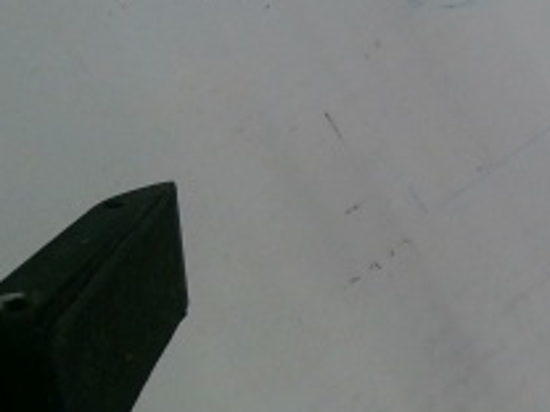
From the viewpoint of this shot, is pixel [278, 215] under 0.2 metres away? No.
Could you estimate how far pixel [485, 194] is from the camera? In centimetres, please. About 25.6 centimetres from the camera.
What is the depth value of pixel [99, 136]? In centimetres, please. Estimated at 27.4 centimetres.
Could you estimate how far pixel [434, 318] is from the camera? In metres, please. I'd say 0.252 metres.
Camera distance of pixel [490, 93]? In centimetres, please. 26.0 centimetres, roughly.
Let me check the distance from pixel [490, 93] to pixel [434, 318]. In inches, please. roughly 4.3 inches
